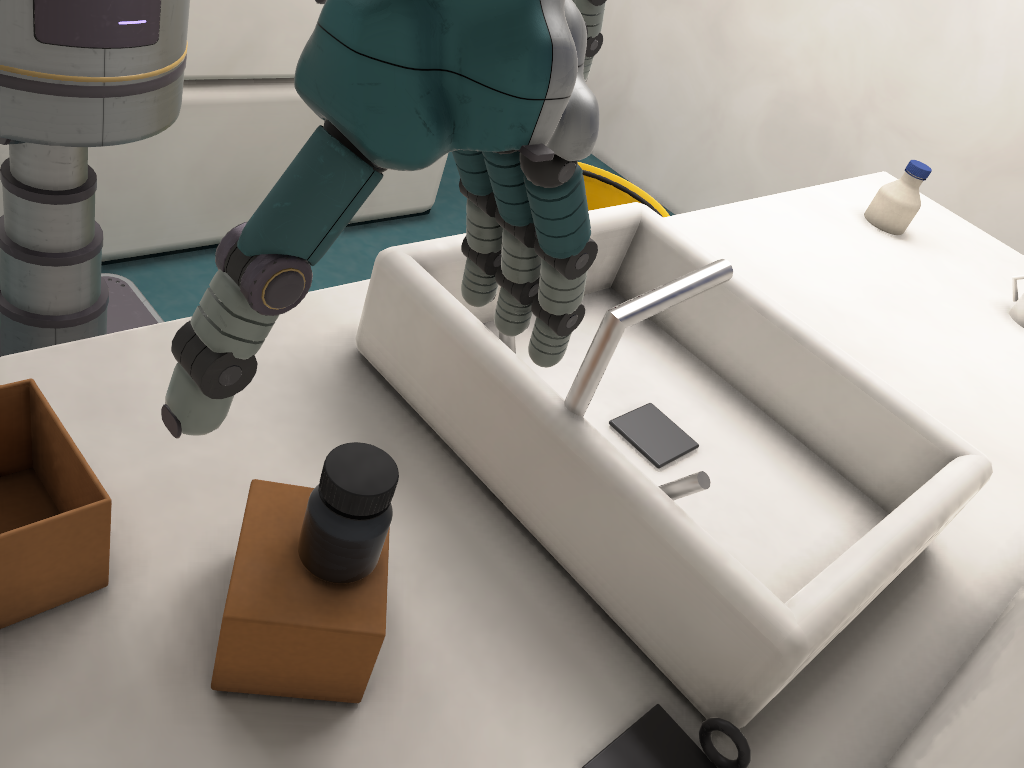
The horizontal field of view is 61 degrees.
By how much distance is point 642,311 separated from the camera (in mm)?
731

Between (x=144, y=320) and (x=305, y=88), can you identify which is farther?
(x=144, y=320)

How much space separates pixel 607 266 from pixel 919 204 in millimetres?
944

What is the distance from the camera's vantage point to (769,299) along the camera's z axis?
107.4 centimetres

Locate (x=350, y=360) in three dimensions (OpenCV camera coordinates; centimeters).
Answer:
(-17.9, -2.6, 95.9)

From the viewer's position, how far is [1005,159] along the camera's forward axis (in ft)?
9.16

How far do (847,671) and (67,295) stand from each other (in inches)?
48.12

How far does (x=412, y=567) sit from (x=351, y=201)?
1.432 feet

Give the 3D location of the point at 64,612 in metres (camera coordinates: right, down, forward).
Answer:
(-0.330, 0.168, 0.639)

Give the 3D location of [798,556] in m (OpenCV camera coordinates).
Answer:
(0.300, 0.181, 0.908)

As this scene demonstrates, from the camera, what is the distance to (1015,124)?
2.75m

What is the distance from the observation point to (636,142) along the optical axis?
12.368ft

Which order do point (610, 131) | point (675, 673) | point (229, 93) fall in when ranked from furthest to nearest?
point (610, 131)
point (229, 93)
point (675, 673)

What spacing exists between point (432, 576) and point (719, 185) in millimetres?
3079

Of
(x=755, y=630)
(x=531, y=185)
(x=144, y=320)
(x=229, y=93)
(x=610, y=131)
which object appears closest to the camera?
(x=531, y=185)

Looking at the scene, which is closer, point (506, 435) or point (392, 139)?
point (392, 139)

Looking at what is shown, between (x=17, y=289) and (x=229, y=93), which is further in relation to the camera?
(x=229, y=93)

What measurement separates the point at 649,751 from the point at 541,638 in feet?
0.41

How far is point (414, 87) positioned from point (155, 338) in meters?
0.62

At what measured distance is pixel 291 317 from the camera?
0.98 meters

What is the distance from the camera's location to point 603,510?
75.0 cm

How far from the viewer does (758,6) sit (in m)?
3.24

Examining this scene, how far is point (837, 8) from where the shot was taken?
3040mm
